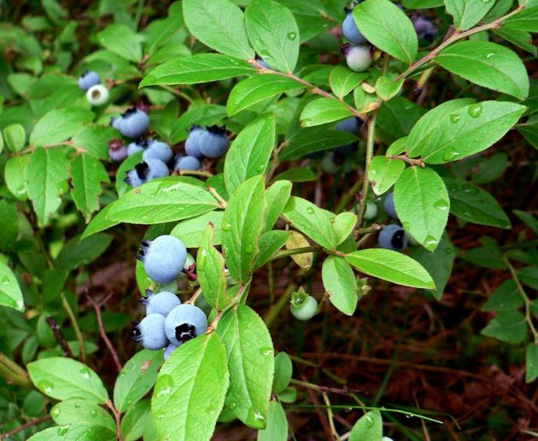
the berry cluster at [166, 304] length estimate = 3 cm
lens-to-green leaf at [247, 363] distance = 18 cm
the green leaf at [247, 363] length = 3 cm
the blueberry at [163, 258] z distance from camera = 19 cm
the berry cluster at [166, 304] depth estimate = 19 cm
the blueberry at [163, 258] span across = 1 cm
